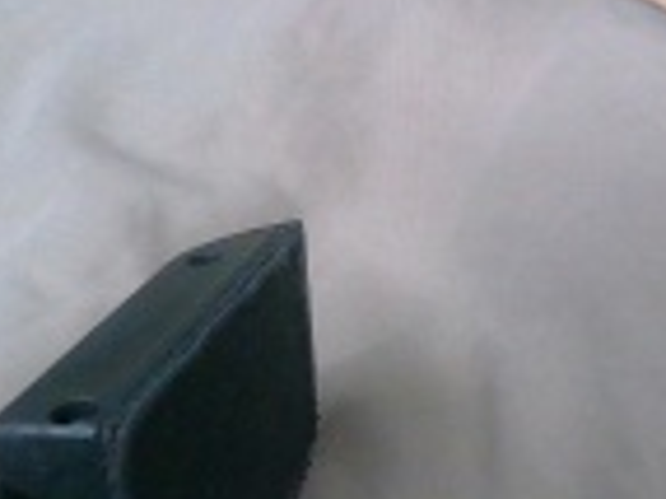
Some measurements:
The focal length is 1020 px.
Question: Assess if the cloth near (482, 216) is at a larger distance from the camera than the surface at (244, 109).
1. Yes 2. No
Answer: 2.

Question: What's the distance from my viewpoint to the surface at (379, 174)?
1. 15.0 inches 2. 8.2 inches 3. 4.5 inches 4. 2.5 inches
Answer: 3.

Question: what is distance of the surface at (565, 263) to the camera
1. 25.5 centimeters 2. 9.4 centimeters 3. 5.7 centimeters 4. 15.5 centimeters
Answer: 2.

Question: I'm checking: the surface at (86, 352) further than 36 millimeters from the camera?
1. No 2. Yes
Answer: 2.

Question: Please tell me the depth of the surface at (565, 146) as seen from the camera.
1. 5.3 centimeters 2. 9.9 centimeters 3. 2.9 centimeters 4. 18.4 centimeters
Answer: 2.

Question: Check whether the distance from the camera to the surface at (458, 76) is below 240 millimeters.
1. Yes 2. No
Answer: 1.

